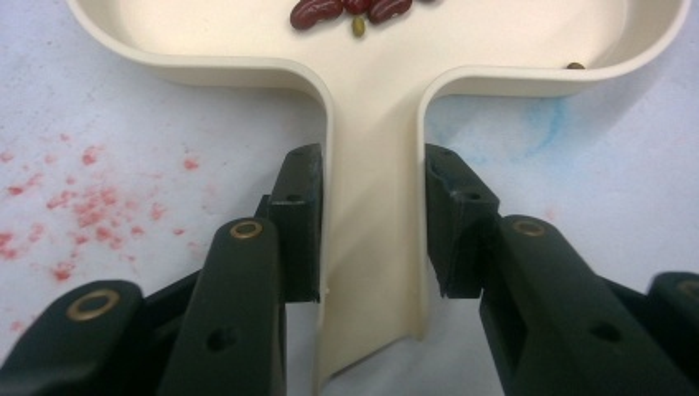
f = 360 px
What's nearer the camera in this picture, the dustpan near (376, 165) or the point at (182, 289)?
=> The point at (182, 289)
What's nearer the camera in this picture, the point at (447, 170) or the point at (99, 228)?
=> The point at (447, 170)
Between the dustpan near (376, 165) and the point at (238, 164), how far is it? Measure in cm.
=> Roughly 4.4 cm
